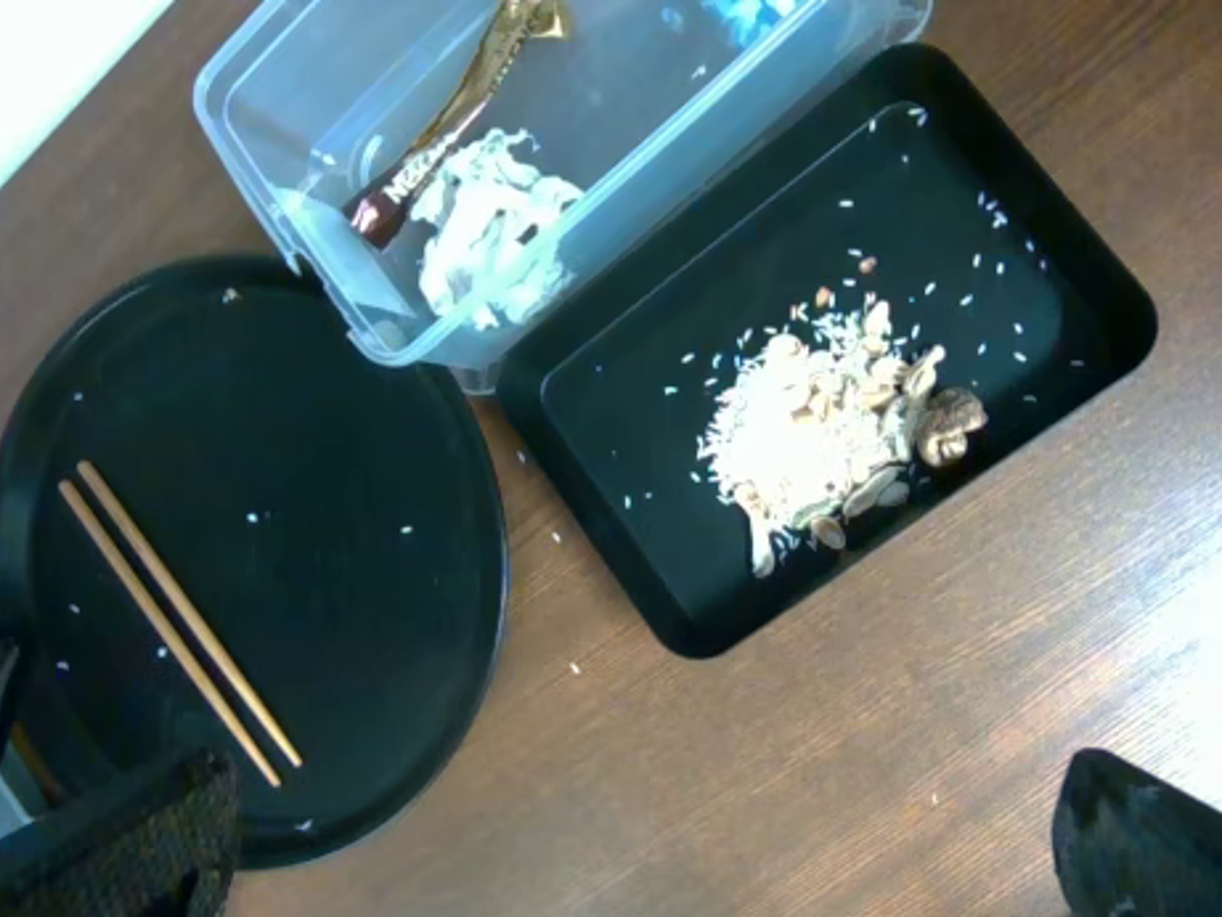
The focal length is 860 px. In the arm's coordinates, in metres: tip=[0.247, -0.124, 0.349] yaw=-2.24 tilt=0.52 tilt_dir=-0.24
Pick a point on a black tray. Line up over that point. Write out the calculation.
Black tray: pixel (876, 181)
Going straight down, the gripper lands at: (807, 573)
Offset right in the image ≈ 0.035 m
Offset up in the image ≈ 0.200 m
Image right, in the arm's axes = (cos(yaw), sin(yaw)) = (cos(-2.24), sin(-2.24)) = (-0.620, -0.784)
Image up, in the arm's axes = (-sin(yaw), cos(yaw)) = (0.784, -0.620)
Move = offset right · image right + offset up · image up = 0.035 · (-0.620, -0.784) + 0.200 · (0.784, -0.620) = (0.135, -0.151) m
Goal = tip + move = (0.247, -0.124) + (0.135, -0.151) = (0.382, -0.275) m
Distance to move = √(0.135² + (-0.151)²) = 0.203 m
Lined up to begin with (within 0.02 m)? 0.203 ≥ 0.02, so no
